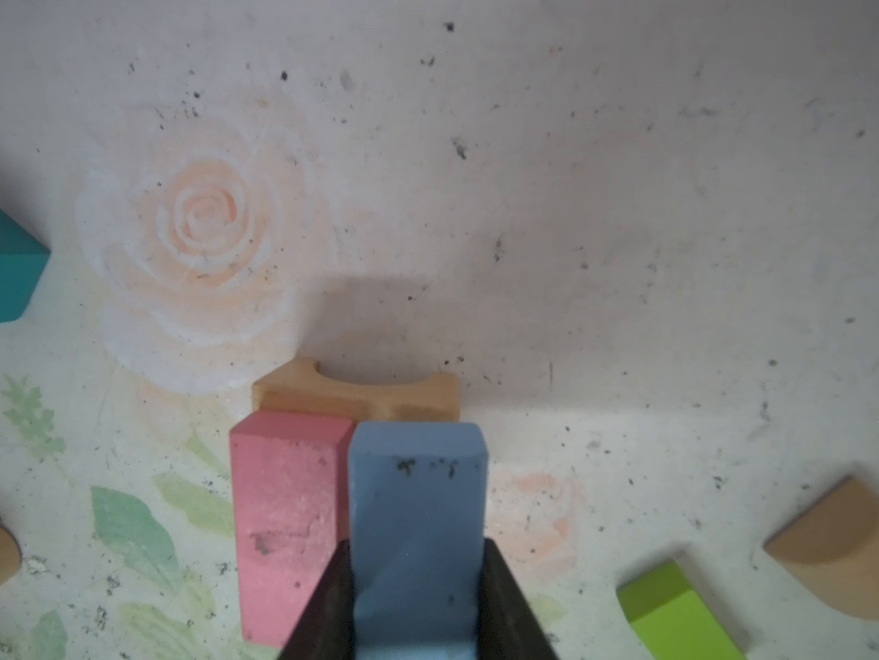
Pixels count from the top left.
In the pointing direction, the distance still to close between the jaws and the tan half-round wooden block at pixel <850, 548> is one centimetre.
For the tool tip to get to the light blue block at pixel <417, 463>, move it zero centimetres right, three centimetres up and zero centimetres back.
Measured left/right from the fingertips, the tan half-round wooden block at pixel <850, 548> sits thirteen centimetres right.
